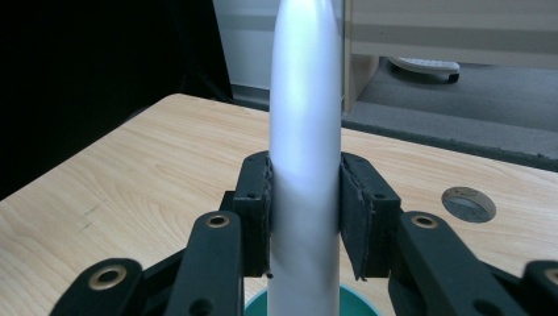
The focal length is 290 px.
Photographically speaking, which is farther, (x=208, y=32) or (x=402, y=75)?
(x=402, y=75)

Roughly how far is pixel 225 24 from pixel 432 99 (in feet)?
3.653

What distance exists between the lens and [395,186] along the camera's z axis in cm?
33.1

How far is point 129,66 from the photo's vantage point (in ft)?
3.780

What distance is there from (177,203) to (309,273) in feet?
0.974

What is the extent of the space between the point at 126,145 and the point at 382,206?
0.482m

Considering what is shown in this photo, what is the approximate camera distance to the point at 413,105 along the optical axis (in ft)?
4.759

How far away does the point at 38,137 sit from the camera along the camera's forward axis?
0.933 meters

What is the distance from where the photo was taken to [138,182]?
0.393 meters

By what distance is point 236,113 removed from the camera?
0.499m

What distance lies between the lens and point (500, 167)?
1.091 feet

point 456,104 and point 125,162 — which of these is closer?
point 125,162

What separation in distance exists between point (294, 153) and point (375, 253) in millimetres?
37

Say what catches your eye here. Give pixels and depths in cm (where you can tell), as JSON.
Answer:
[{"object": "teal cup", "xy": [353, 306]}, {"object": "electric toothbrush", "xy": [305, 132], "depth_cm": 9.0}]

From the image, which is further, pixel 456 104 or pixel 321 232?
pixel 456 104

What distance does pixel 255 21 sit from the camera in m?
1.329

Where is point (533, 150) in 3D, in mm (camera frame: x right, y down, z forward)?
(1014, -27, 1128)

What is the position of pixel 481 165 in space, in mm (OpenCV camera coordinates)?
(242, 9, 340)
